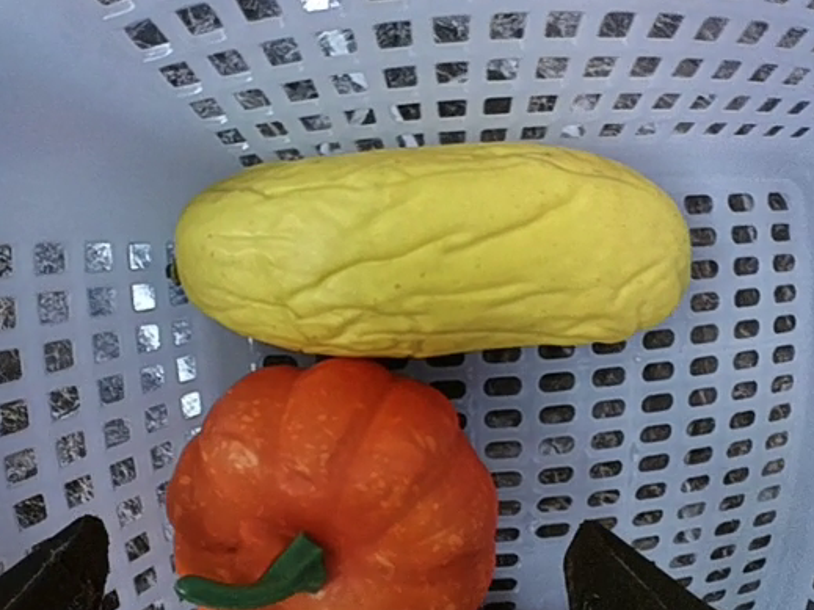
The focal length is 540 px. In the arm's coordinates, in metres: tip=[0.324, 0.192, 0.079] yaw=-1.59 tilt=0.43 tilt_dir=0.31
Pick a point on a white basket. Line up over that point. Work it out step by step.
White basket: at (35, 132)
Where the gripper would land: (341, 550)
Offset right in the image ≈ -0.057 m
Offset up in the image ≈ 0.081 m
Image right, in the arm's axes = (cos(yaw), sin(yaw)) = (cos(-1.59), sin(-1.59)) = (-0.019, -1.000)
Image up, in the arm's axes = (-sin(yaw), cos(yaw)) = (1.000, -0.019)
Move = offset right × image right + offset up × image up = -0.057 × (-0.019, -1.000) + 0.081 × (1.000, -0.019) = (0.082, 0.055) m
Goal = tip + move = (0.324, 0.192) + (0.082, 0.055) = (0.406, 0.247) m
Length of the move = √(0.082² + 0.055²) = 0.099 m
Already lined up (within 0.02 m)? 0.099 ≥ 0.02, so no
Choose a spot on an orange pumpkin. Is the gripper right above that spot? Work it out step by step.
Orange pumpkin: at (331, 504)
Where the gripper would land: (341, 550)
Offset right in the image ≈ -0.002 m
Offset up in the image ≈ 0.010 m
Image right, in the arm's axes = (cos(yaw), sin(yaw)) = (cos(-1.59), sin(-1.59)) = (-0.019, -1.000)
Image up, in the arm's axes = (-sin(yaw), cos(yaw)) = (1.000, -0.019)
Move = offset right × image right + offset up × image up = -0.002 × (-0.019, -1.000) + 0.010 × (1.000, -0.019) = (0.010, 0.002) m
Goal = tip + move = (0.324, 0.192) + (0.010, 0.002) = (0.334, 0.194) m
Length of the move = √(0.010² + 0.002²) = 0.010 m
Lined up (within 0.02 m)? 0.010 < 0.02, so yes
